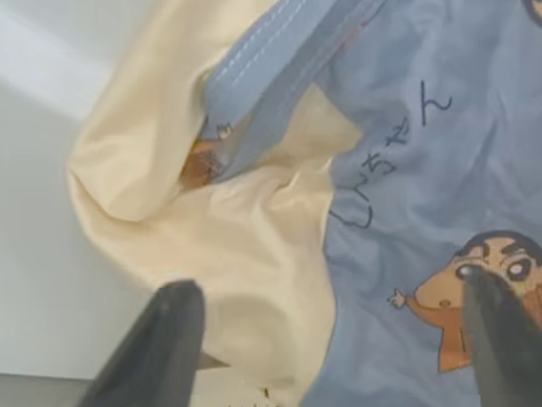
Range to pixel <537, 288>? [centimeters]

approx. 19.1cm

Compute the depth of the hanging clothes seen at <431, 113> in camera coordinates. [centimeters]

approx. 17.0cm

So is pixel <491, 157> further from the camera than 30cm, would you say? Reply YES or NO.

NO

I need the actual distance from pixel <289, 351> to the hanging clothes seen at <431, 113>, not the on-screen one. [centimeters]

approx. 7.6cm

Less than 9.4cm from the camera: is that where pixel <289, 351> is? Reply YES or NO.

NO

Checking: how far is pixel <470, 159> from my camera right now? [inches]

approx. 6.9in

